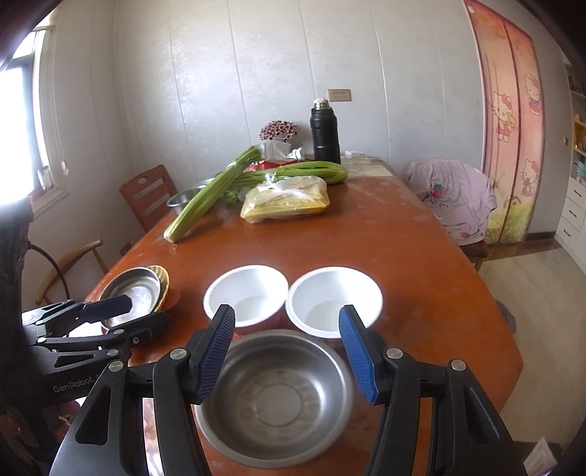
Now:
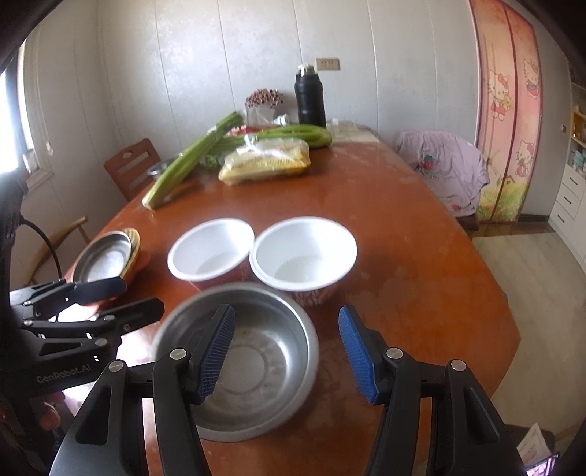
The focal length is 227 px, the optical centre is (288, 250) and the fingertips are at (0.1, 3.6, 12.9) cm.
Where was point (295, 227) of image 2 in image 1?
[324, 275]
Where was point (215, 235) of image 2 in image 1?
[247, 280]
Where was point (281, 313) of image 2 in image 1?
[314, 355]
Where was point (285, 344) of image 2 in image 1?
[319, 383]
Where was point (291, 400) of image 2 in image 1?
[328, 433]
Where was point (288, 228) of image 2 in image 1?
[317, 276]
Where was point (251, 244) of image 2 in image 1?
[286, 293]
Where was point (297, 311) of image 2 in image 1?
[329, 352]
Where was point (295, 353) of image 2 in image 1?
[329, 390]
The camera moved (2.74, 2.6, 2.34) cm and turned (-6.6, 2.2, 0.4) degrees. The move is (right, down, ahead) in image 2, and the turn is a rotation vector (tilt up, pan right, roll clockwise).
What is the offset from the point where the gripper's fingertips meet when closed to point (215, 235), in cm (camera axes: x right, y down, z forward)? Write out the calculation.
Match in image 1: (247, 280)
Lens distortion: too large to triangulate
Depth ≈ 29.7 cm
Right of the camera ≈ -9.9 cm
Down from the camera ≈ -2.1 cm
Offset = (right, down, depth) − fingertips = (-9.9, -2.1, 29.7) − (0.1, 3.6, 12.9) = (-10.0, -5.7, 16.8) cm
Between the fingers? no
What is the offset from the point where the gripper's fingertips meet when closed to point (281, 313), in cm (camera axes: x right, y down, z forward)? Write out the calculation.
Match in image 1: (314, 355)
Lens distortion: too large to triangulate
Depth ≈ 19.6 cm
Right of the camera ≈ -0.7 cm
Down from the camera ≈ 5.6 cm
Offset = (right, down, depth) − fingertips = (-0.7, 5.6, 19.6) − (0.1, 3.6, 12.9) = (-0.8, 2.0, 6.7) cm
Between the fingers? no
